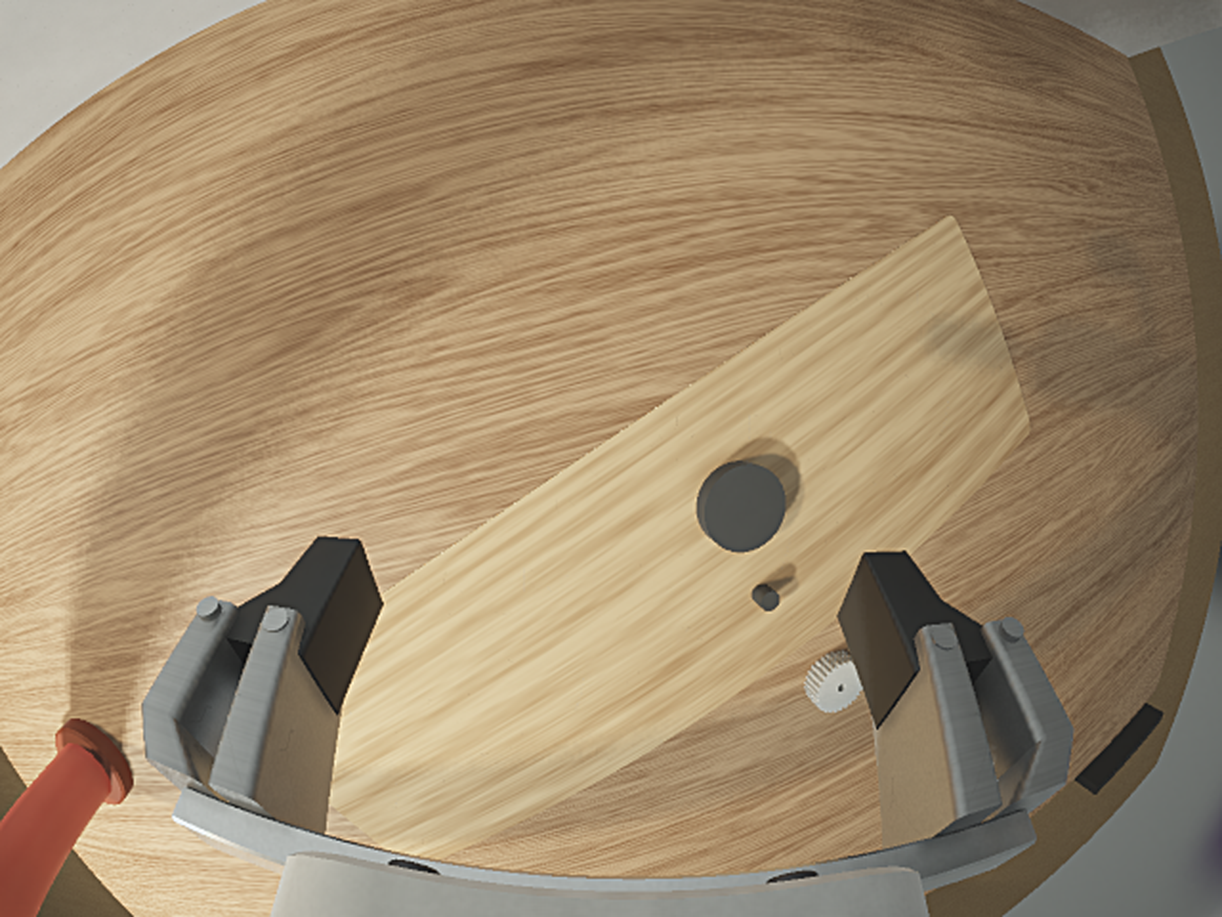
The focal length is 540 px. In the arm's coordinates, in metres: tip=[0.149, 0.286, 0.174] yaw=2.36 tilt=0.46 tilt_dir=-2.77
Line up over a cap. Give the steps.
Cap: at (741, 507)
Going straight down, the gripper lands at: (540, 440)
Offset right in the image: about 0.123 m
Offset up in the image: about -0.040 m
Image right, in the arm's axes = (cos(yaw), sin(yaw)) = (cos(2.36), sin(2.36)) = (-0.710, 0.704)
Image up, in the arm's axes = (-sin(yaw), cos(yaw)) = (-0.704, -0.710)
Move = offset right * image right + offset up * image up = 0.123 * (-0.710, 0.704) + (-0.040) * (-0.704, -0.710) = (-0.059, 0.115) m
New position = tip + move = (0.149, 0.286) + (-0.059, 0.115) = (0.090, 0.401) m
Distance to move = sqrt((-0.059)^2 + 0.115^2) = 0.129 m
Lined up already (within 0.02 m)? 0.129 >= 0.02, so no
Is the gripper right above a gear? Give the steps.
Gear: at (833, 682)
Going straight down, the gripper lands at: (540, 440)
Offset right in the image: about 0.217 m
Offset up in the image: about -0.185 m
Image right, in the arm's axes = (cos(yaw), sin(yaw)) = (cos(2.36), sin(2.36)) = (-0.710, 0.704)
Image up, in the arm's axes = (-sin(yaw), cos(yaw)) = (-0.704, -0.710)
Move = offset right * image right + offset up * image up = 0.217 * (-0.710, 0.704) + (-0.185) * (-0.704, -0.710) = (-0.024, 0.284) m
New position = tip + move = (0.149, 0.286) + (-0.024, 0.284) = (0.125, 0.570) m
Distance to move = sqrt((-0.024)^2 + 0.284^2) = 0.285 m
Lined up (within 0.02 m)? 0.285 >= 0.02, so no
